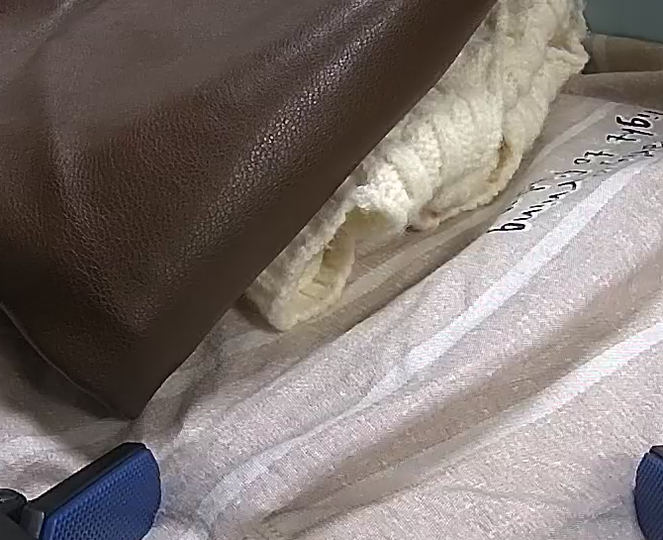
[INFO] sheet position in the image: (617,333)
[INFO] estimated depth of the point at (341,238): 0.180 m
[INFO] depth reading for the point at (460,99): 0.192 m
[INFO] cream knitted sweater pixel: (469,135)
